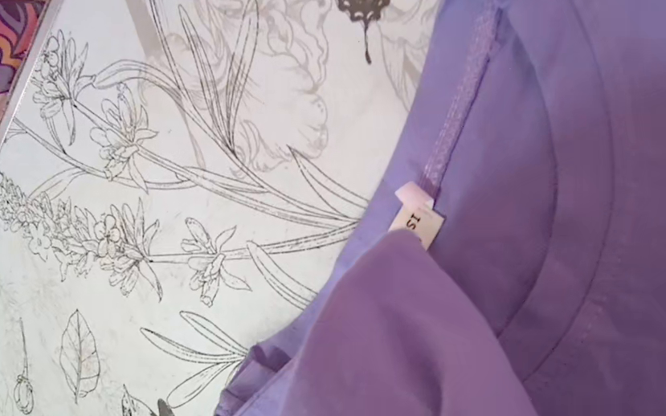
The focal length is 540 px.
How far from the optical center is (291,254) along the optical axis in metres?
0.235

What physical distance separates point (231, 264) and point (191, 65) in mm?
89

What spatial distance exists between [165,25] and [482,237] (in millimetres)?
176

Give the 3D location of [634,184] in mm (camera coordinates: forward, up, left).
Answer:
(173, 6, -97)

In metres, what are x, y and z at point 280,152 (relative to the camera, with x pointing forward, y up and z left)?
(0.237, 0.021, 0.023)

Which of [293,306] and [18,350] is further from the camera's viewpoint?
[18,350]

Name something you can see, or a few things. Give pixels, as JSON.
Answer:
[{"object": "white neck label", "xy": [418, 219]}]

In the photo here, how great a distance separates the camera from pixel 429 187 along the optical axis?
0.204 metres

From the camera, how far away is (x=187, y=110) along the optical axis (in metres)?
0.261

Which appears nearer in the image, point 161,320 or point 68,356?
point 161,320

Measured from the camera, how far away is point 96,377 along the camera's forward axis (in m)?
0.294

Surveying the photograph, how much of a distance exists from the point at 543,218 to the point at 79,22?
250mm

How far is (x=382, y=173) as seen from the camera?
215 millimetres

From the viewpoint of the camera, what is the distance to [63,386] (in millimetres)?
308

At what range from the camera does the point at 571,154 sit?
18.1cm

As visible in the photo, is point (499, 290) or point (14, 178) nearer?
point (499, 290)

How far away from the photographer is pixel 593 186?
0.584 ft
